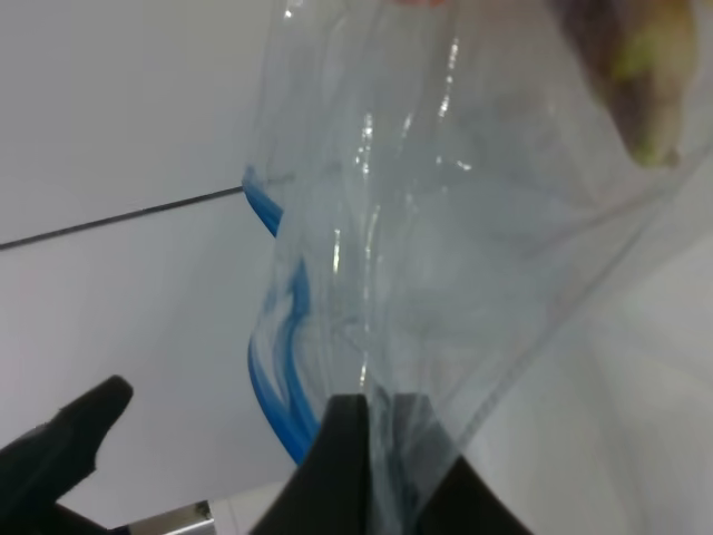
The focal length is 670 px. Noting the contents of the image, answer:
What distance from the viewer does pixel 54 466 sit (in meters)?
0.095

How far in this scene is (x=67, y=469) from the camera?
0.317ft
